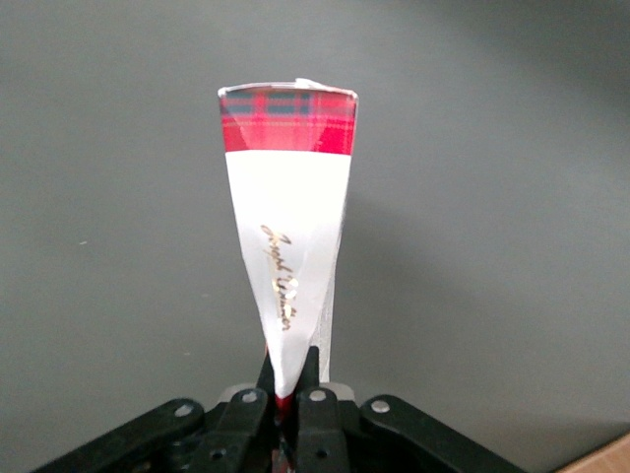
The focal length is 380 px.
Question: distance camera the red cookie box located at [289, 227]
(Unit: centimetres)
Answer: Approx. 11.6 centimetres

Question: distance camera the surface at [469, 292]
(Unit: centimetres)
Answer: Approx. 55.6 centimetres

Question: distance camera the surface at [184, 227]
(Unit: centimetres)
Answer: Approx. 56.1 centimetres

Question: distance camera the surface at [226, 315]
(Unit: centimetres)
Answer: Approx. 59.7 centimetres

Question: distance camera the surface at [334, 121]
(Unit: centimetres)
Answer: Approx. 11.0 centimetres

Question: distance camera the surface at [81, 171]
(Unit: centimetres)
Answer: Approx. 54.9 centimetres

